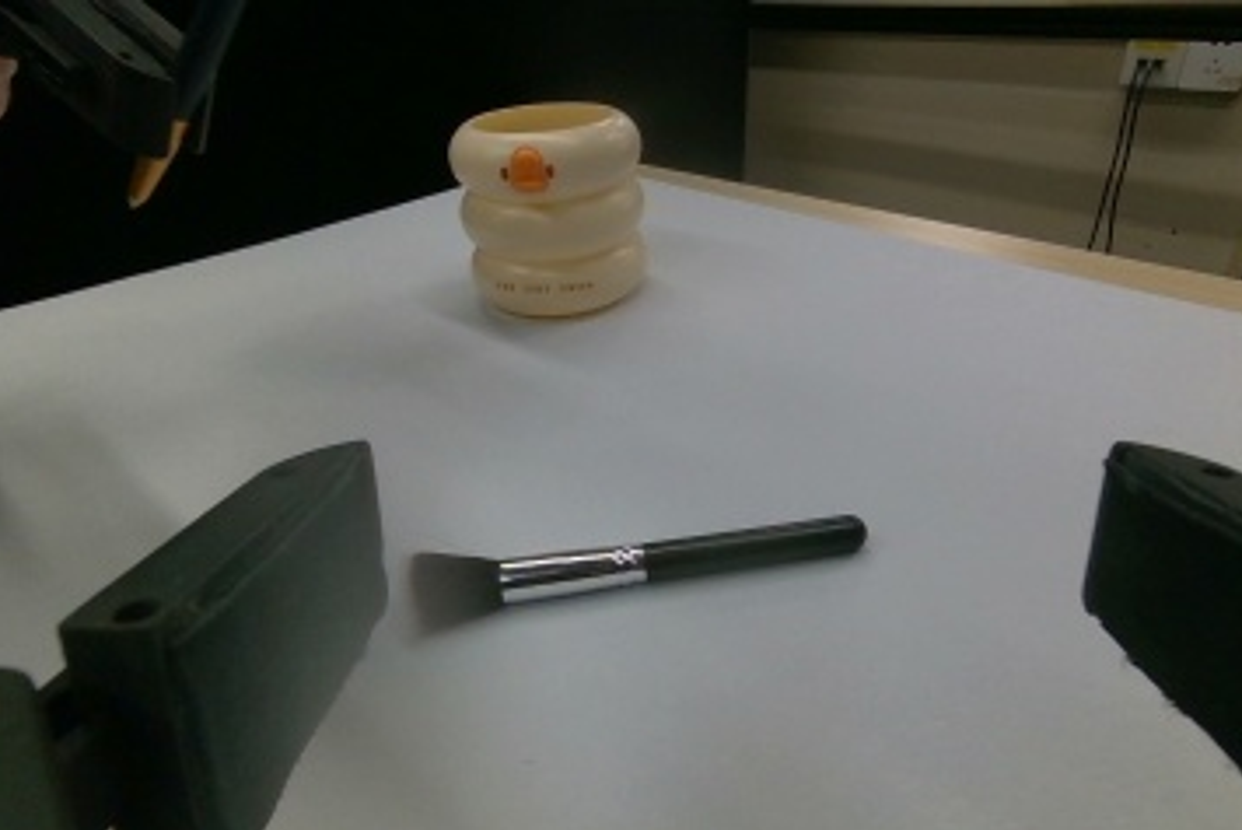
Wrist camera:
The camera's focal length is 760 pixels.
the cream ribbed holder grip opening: 9.5cm
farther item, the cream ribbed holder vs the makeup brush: The cream ribbed holder
